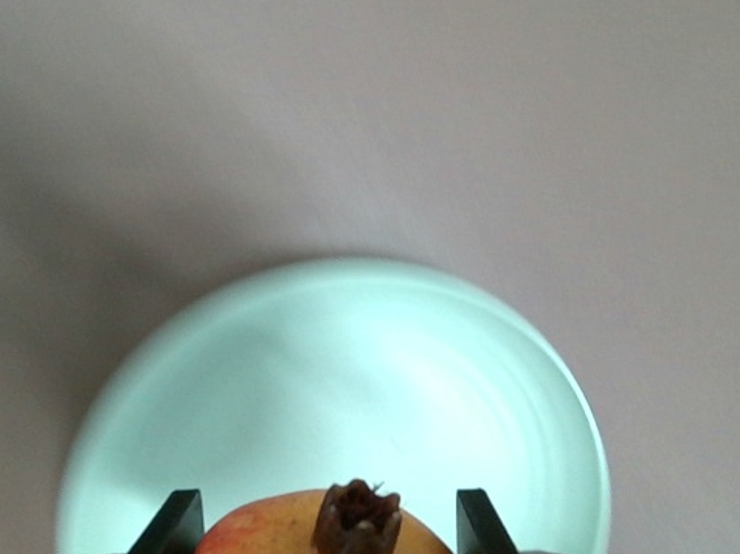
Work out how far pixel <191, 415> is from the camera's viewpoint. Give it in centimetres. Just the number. 23.8
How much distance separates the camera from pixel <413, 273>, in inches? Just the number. 9.7
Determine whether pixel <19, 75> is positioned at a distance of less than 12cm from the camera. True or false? false
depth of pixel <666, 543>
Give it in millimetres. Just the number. 294
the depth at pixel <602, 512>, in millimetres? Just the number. 266
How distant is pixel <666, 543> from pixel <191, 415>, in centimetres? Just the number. 24.1
